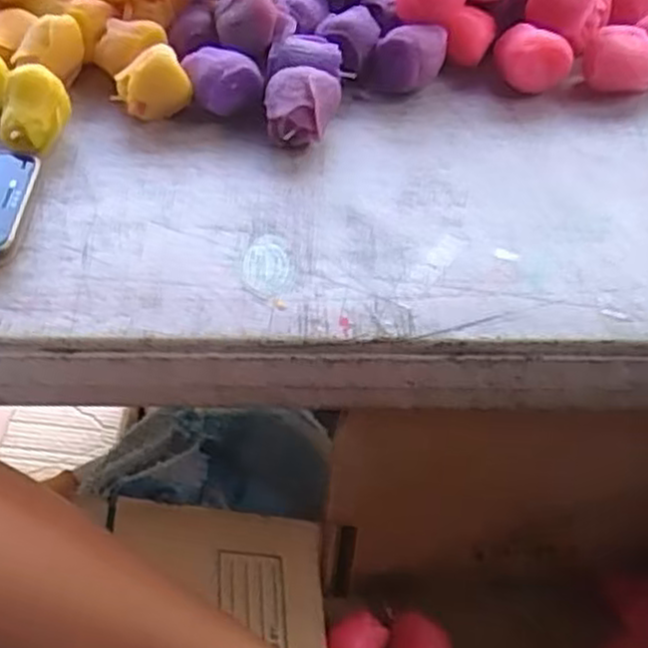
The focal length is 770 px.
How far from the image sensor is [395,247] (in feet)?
1.24

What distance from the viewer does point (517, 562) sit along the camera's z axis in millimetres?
551

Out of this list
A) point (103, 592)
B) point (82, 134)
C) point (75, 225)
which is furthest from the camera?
point (82, 134)

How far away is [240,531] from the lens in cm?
45.9

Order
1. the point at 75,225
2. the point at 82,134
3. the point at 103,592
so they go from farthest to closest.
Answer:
the point at 82,134 → the point at 75,225 → the point at 103,592

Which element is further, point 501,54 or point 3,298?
point 501,54

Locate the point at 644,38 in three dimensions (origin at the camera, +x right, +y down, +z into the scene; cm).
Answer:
(18.5, -16.6, 46.6)

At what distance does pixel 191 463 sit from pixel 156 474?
22mm

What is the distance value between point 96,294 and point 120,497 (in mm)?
147

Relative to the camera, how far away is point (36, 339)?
1.096ft

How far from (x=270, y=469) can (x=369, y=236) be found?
18.3 cm

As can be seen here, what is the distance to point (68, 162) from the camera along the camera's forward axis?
0.41 m

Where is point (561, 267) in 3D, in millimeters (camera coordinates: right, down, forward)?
(111, -26, 370)

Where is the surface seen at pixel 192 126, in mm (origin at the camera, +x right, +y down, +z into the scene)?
(-75, -112, 436)

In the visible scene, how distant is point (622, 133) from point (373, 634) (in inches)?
14.06

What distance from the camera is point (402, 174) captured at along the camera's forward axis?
412mm

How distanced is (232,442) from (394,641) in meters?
0.18

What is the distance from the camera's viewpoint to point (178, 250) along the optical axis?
37.0 cm

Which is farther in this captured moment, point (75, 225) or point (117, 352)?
point (75, 225)

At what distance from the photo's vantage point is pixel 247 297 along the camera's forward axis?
0.35 meters

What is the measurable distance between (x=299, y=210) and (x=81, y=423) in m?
0.61

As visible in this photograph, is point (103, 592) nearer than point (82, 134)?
Yes

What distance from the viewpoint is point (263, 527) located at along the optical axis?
1.533 feet
